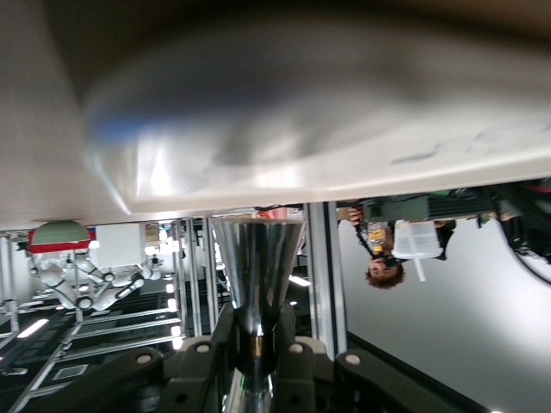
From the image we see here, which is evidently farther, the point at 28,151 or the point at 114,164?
the point at 114,164

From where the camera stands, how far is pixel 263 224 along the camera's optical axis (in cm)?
12.8

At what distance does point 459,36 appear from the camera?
0.057 meters

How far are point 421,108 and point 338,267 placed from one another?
0.441 metres

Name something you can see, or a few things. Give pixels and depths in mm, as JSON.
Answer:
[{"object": "shiny metal cup", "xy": [256, 259], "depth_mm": 132}]

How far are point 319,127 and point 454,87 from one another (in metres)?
0.038

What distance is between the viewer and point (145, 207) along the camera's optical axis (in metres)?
0.319

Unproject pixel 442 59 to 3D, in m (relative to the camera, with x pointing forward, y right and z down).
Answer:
(0.065, 0.032, -0.029)

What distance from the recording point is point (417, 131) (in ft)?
0.374

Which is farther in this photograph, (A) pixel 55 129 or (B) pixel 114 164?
(B) pixel 114 164

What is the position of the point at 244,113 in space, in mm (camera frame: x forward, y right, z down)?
(85, -8, -25)

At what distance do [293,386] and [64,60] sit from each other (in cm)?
9.0

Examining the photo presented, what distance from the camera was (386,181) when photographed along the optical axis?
0.277 meters

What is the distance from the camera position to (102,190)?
21.0cm

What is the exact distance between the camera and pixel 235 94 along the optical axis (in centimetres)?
7.3

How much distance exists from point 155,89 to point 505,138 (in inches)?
5.32

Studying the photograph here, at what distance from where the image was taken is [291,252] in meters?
0.139

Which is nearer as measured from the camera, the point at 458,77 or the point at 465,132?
the point at 458,77
